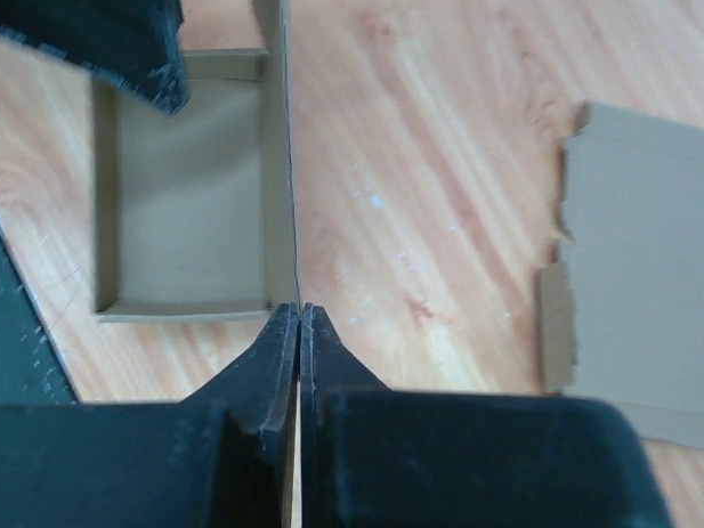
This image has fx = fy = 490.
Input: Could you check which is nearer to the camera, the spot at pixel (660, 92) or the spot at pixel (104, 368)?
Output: the spot at pixel (104, 368)
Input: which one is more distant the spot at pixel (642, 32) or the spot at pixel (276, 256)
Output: the spot at pixel (642, 32)
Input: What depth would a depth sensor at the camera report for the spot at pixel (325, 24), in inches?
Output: ~13.2 inches
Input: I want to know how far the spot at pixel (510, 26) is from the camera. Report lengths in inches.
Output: ~14.9 inches
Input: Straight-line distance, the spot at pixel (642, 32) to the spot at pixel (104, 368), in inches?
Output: ~18.4 inches
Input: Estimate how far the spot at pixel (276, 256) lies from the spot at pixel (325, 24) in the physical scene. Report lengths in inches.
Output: ~7.1 inches
